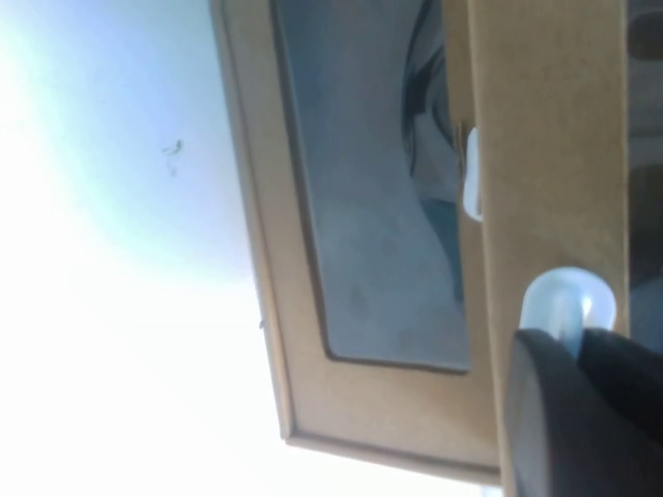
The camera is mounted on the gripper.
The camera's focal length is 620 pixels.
How distant is point (367, 208) from point (362, 62)? Report lengths in millimeters. Number only.
65

From where the camera sits, does the small white knob located at (568, 298) lie nearer than point (42, 287)? If something is missing from the image, reply n/a.
yep

